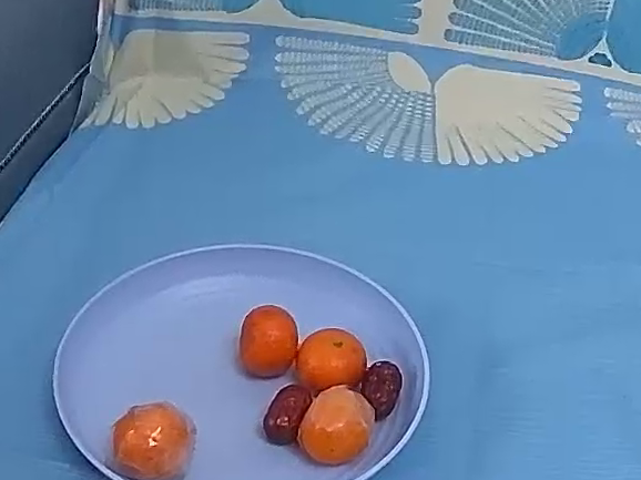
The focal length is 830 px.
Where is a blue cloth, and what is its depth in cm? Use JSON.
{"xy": [593, 298], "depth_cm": 49.9}
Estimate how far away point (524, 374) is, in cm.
45.7
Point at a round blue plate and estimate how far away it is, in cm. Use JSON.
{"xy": [150, 298], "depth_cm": 49.3}
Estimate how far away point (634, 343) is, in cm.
46.9
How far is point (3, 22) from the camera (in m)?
0.58
